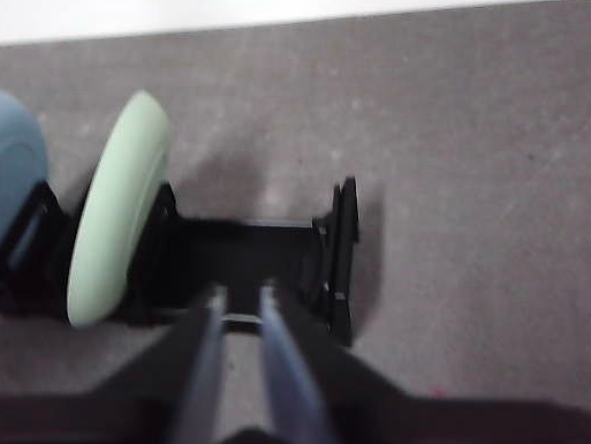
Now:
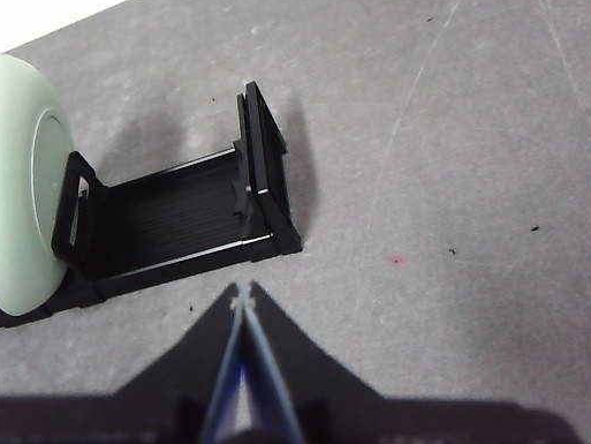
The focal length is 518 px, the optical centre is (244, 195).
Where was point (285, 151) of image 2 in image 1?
[357, 241]
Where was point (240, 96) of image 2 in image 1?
[337, 187]
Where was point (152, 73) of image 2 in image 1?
[247, 111]
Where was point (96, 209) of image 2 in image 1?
[167, 237]
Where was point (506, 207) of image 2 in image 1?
[557, 379]
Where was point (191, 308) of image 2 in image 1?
[232, 366]
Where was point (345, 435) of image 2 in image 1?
on the gripper
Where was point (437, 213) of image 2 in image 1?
[490, 361]
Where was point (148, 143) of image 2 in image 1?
[226, 182]
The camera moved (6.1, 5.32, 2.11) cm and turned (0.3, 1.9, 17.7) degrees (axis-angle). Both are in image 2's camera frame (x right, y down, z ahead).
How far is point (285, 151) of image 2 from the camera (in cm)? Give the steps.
In image 1: (357, 241)
Lens distortion: small
Corrected for the turn = (357, 241) rotated by (-0.3, -1.9, -17.7) degrees = (348, 210)
Disparity in x = 348 - 285 = 63 px
Pixels from centre = 348 - 244 = 104 px
Depth = (focal length * move right - pixels from centre * move ahead) / disparity = (518 * 6.1 - 104 * 2.11) / 63 = (3159.8 - 219.44) / 63 = 2940.36 / 63 = 46.7 cm
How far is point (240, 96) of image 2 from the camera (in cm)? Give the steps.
In image 1: (337, 187)
Lens distortion: small
Corrected for the turn = (337, 187) rotated by (-0.3, -1.9, -17.7) degrees = (313, 165)
Disparity in x = 313 - 240 = 73 px
Pixels from centre = 313 - 244 = 69 px
Depth = (focal length * move right - pixels from centre * move ahead) / disparity = (518 * 6.1 - 69 * 2.11) / 73 = (3159.8 - 145.59) / 73 = 3014.21 / 73 = 41.3 cm
